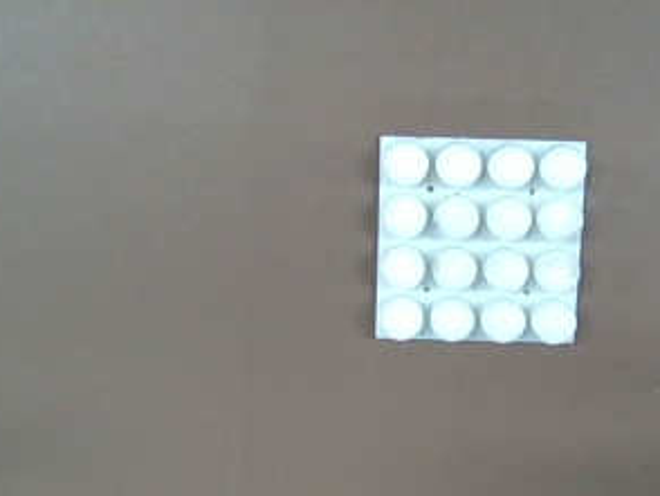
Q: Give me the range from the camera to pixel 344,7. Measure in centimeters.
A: 53.9
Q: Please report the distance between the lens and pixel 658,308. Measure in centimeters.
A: 54.7
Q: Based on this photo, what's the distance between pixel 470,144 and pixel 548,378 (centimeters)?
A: 16.0
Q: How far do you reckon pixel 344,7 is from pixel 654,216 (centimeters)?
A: 23.3
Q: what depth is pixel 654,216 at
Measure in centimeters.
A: 54.1
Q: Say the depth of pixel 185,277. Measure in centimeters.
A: 56.4
